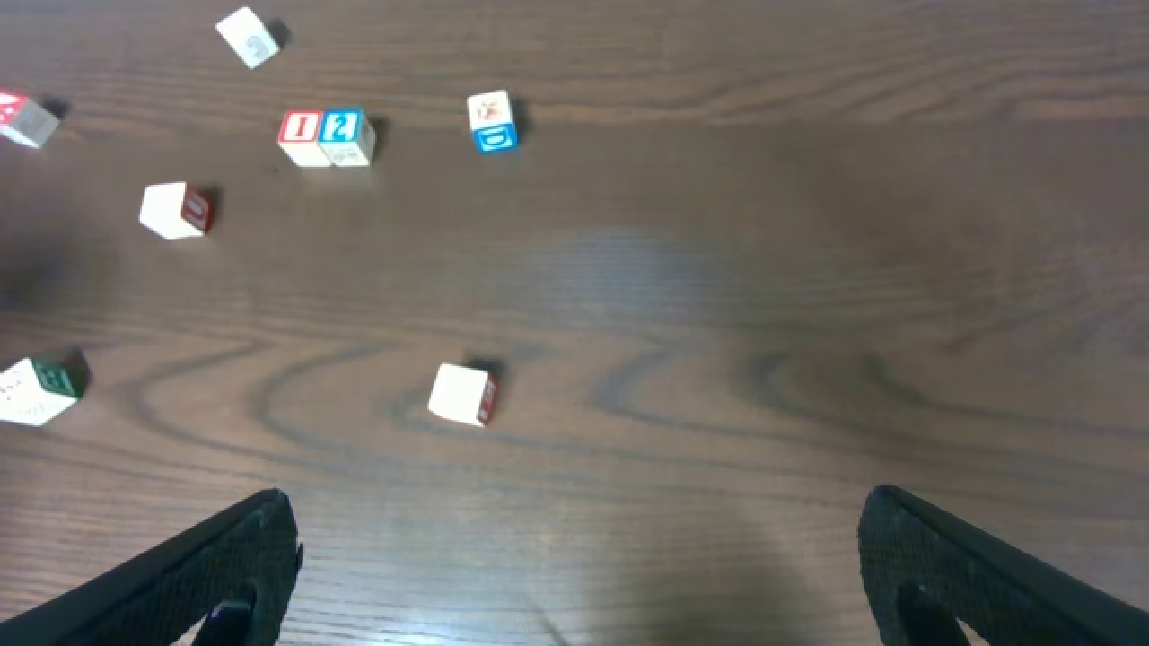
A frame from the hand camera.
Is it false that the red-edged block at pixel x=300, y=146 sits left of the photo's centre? No
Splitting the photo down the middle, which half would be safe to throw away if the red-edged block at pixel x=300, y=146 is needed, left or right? Right
